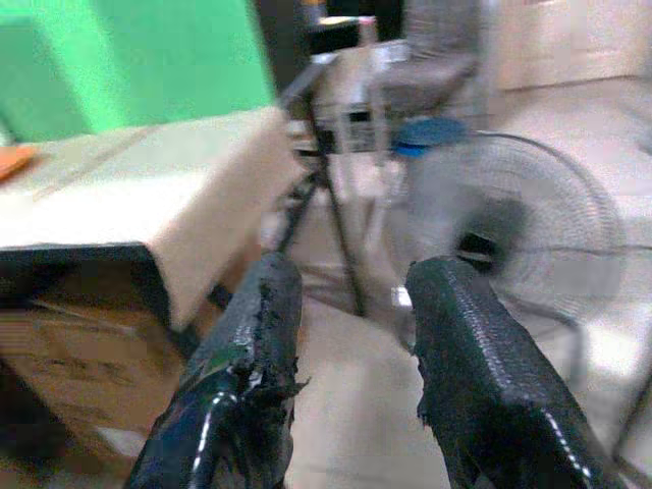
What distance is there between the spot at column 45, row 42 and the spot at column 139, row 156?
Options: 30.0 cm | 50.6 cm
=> 30.0 cm
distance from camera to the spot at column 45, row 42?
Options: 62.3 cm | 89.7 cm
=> 62.3 cm
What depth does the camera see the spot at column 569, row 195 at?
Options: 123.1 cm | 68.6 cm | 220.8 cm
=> 68.6 cm
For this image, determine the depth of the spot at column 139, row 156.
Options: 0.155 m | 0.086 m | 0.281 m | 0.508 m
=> 0.508 m
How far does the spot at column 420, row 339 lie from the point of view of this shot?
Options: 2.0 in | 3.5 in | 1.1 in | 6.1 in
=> 3.5 in
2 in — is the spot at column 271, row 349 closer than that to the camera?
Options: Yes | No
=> No
